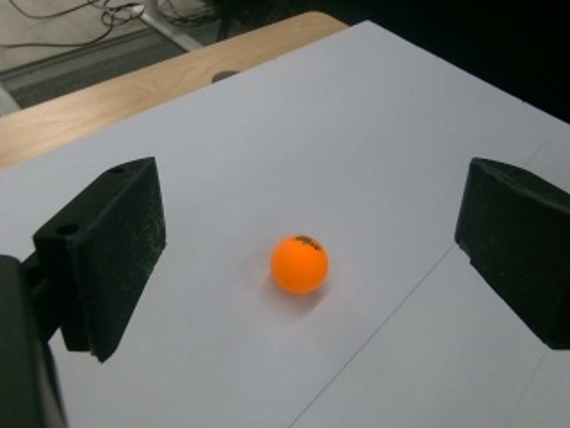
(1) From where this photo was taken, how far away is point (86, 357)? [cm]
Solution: 23.4 cm
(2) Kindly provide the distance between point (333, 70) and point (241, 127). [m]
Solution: 0.167 m
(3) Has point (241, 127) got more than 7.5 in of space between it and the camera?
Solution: yes
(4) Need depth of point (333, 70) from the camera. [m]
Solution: 0.480 m
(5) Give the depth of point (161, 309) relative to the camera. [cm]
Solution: 25.8 cm
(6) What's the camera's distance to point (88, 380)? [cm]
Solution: 22.5 cm
